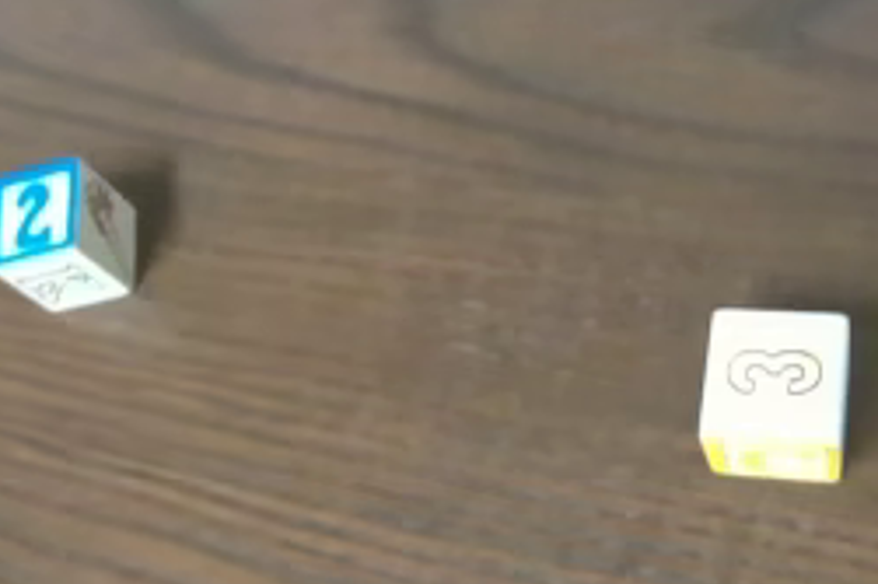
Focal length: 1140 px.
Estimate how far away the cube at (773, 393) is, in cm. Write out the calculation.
Physical size ≈ 2.9 cm
Edges: (705, 389), (845, 398)
Size in pixels = √((845 − 705)² + (398 − 389)²) = 140 px
Distance = focal length × physical size ÷ size in pixels = 1140 × 2.9 ÷ 140 = 23.6 cm
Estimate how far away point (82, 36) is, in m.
0.38
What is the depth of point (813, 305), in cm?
27.8
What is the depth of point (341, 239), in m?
0.32
